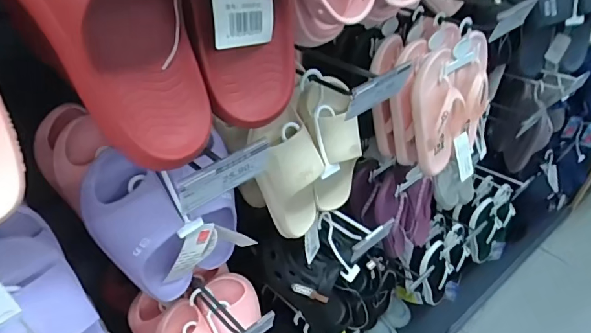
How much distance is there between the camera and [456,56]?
2.474 feet

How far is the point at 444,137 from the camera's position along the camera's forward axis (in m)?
0.84

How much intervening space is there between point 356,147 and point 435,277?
30.83 inches

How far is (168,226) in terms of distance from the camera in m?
0.57

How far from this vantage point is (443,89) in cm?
74.6

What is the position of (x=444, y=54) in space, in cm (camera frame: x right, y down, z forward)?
(24.4, -18.2, 73.8)

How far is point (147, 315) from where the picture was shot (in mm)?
766

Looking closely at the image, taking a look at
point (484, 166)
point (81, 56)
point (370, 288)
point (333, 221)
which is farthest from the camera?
point (484, 166)

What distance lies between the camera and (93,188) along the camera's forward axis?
0.52m

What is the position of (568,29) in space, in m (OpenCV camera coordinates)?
(0.644, -0.321, 1.074)

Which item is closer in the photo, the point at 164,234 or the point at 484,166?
the point at 164,234

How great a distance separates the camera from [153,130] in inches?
13.63

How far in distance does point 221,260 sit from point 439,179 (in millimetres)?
644

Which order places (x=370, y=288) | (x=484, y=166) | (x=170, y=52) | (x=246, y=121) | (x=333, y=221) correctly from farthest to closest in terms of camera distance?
(x=484, y=166)
(x=370, y=288)
(x=333, y=221)
(x=246, y=121)
(x=170, y=52)

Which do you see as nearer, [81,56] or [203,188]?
[81,56]

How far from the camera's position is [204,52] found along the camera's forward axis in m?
0.36

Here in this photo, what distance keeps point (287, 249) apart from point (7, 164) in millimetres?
614

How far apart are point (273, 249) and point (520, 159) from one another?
0.86 meters

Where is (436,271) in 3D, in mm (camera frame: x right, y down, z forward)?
(425, 318, 1306)

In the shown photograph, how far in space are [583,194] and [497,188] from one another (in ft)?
2.85

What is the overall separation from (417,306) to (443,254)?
0.930 ft

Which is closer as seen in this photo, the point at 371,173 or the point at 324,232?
the point at 324,232

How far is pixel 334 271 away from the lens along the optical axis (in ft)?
2.82
